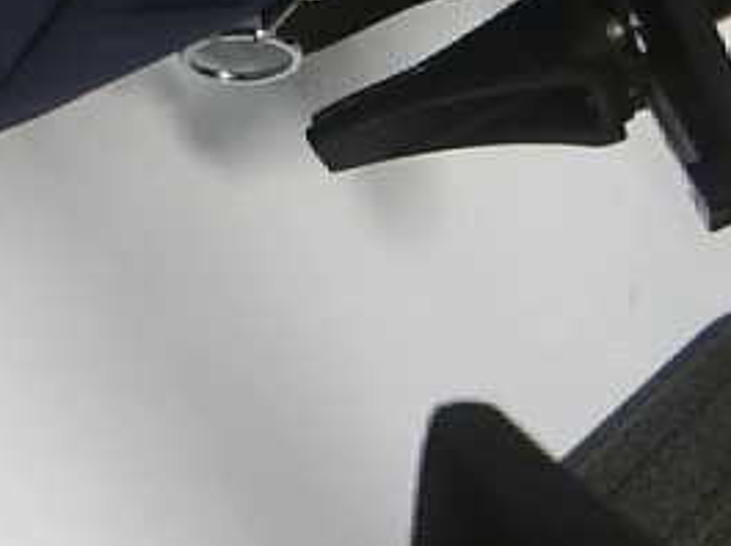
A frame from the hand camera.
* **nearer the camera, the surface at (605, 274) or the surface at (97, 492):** the surface at (97, 492)
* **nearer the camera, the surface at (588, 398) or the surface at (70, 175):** the surface at (70, 175)
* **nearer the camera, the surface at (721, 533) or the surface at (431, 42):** the surface at (431, 42)
